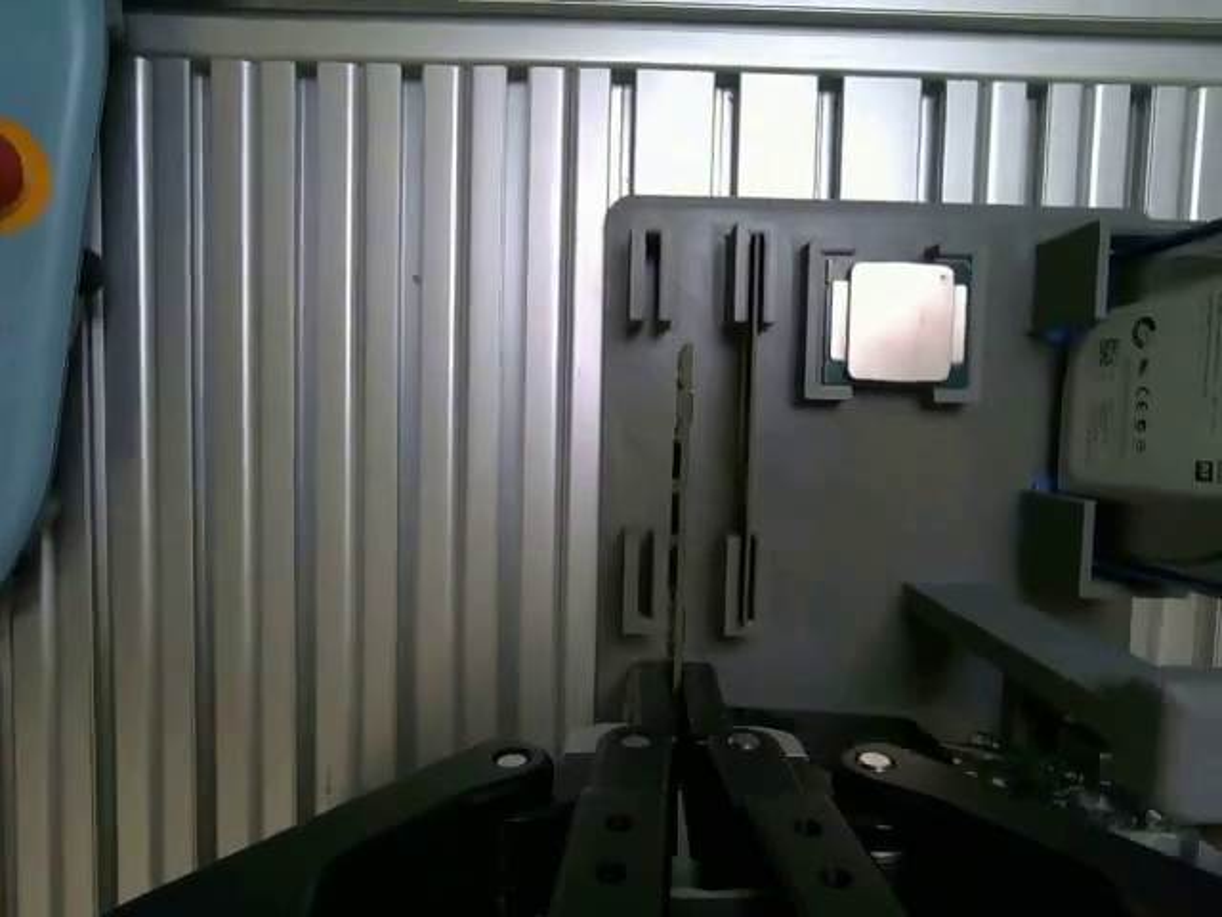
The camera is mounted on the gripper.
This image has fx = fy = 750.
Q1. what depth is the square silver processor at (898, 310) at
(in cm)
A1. 26.8 cm.

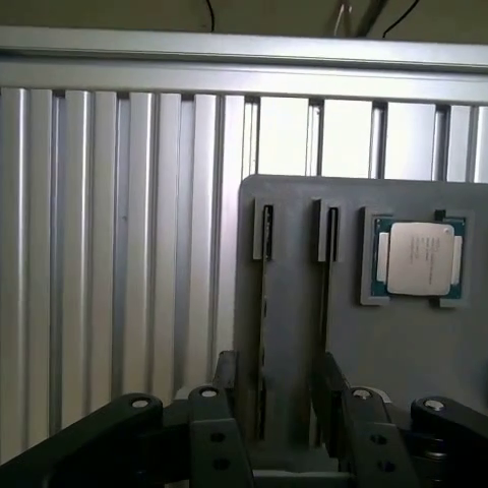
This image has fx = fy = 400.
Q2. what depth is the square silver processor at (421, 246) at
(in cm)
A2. 23.0 cm.

